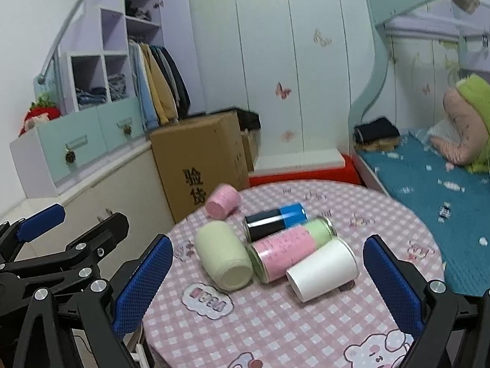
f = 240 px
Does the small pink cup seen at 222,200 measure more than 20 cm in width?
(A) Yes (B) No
(B) No
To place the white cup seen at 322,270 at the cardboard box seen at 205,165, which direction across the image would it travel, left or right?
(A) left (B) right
(A) left
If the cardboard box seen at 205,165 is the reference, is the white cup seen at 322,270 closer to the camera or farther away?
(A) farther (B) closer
(B) closer
